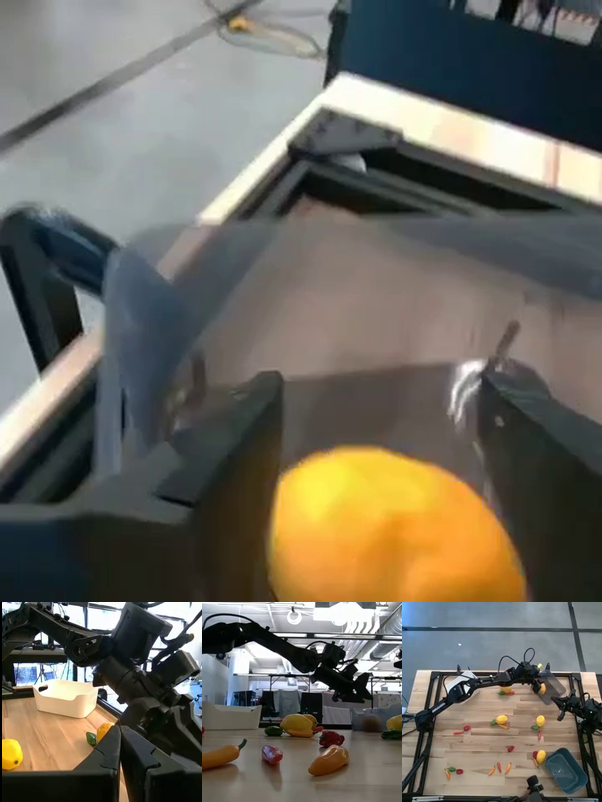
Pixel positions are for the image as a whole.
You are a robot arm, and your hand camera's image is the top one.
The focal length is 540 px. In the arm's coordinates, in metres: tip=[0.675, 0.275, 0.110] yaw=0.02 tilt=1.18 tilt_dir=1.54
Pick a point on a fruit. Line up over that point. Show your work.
Fruit: pixel (395, 522)
Spot straight below the gripper: (354, 515)
Error right in the picture ≈ 0.012 m
Error up in the picture ≈ 0.000 m
Picture right, in the arm's axes = (cos(yaw), sin(yaw)) = (cos(0.02), sin(0.02)) = (1.000, 0.020)
Picture up, in the arm's axes = (-sin(yaw), cos(yaw)) = (-0.020, 1.000)
Move = error right × picture right + error up × picture up = 0.012 × (1.000, 0.020) + 0.000 × (-0.020, 1.000) = (0.012, 0.000) m
New position = tip + move = (0.675, 0.275) + (0.012, 0.000) = (0.687, 0.275) m
Length of the move = √(0.012² + 0.000²) = 0.012 m
Lined up already (within 0.02 m)? 0.012 < 0.02, so yes
